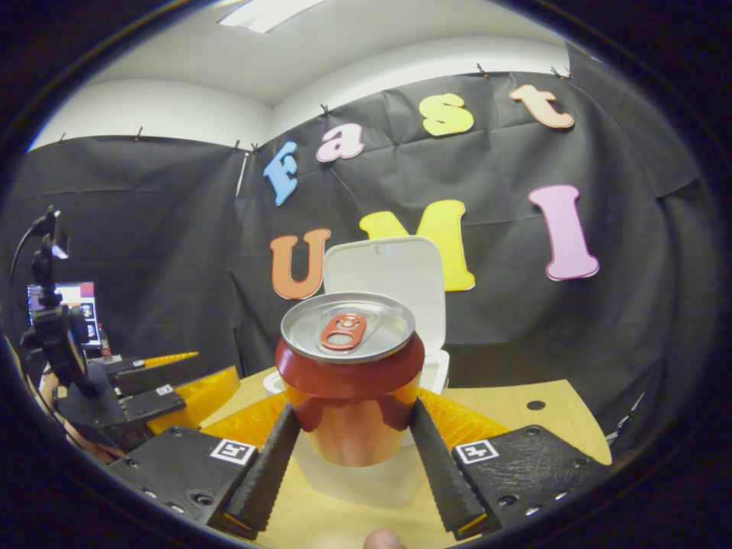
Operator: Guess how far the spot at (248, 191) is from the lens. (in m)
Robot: 1.116
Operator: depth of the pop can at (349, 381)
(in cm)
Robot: 7.8
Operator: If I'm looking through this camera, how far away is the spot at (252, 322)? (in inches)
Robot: 40.4
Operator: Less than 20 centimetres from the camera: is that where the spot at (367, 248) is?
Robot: no
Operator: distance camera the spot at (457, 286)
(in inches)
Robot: 25.7
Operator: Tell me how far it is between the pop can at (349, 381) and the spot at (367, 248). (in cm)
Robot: 28.9
